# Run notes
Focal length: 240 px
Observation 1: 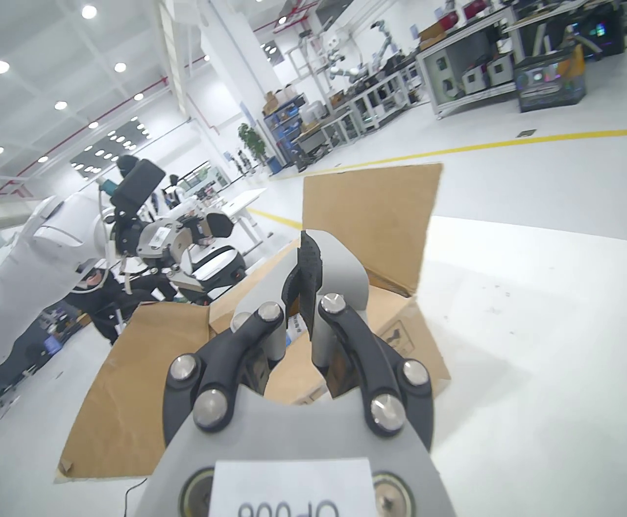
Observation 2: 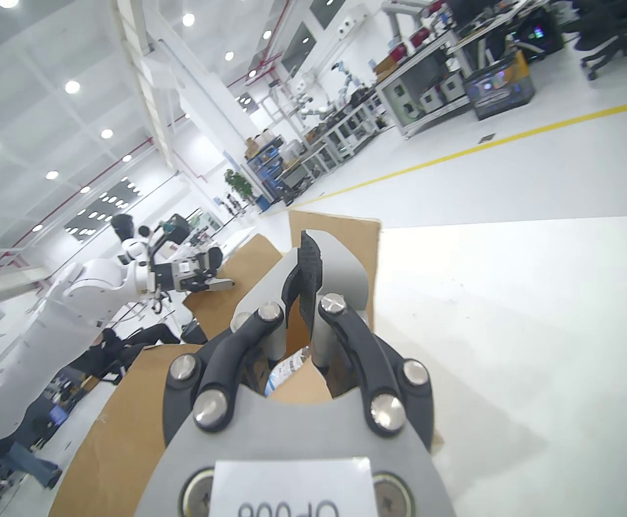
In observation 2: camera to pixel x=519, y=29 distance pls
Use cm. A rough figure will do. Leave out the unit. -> 240
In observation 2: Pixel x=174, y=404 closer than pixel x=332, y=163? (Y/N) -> Y
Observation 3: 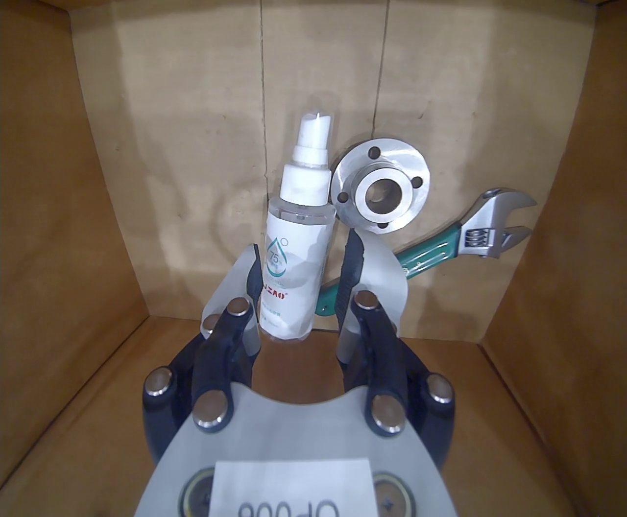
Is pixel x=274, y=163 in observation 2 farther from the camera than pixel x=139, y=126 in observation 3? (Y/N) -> Y
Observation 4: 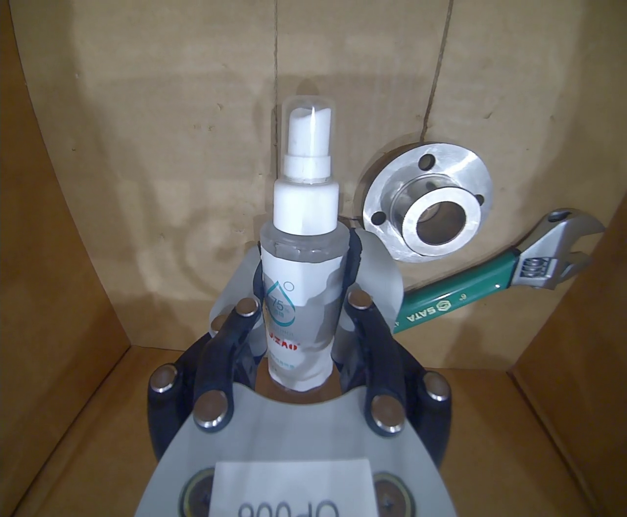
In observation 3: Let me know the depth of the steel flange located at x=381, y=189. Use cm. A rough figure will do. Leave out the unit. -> 14
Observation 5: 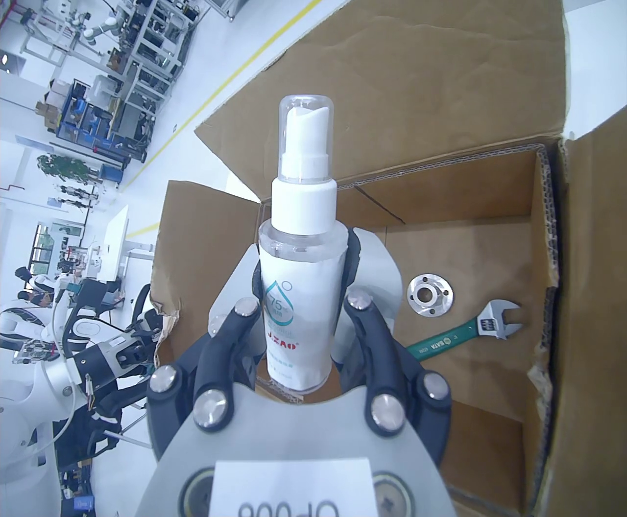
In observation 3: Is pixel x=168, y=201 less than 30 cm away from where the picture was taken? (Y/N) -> Y
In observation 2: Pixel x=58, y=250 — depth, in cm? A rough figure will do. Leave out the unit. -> 578
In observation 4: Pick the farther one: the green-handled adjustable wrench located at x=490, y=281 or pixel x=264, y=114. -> green-handled adjustable wrench located at x=490, y=281
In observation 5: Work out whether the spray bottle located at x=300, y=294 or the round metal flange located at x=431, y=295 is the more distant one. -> round metal flange
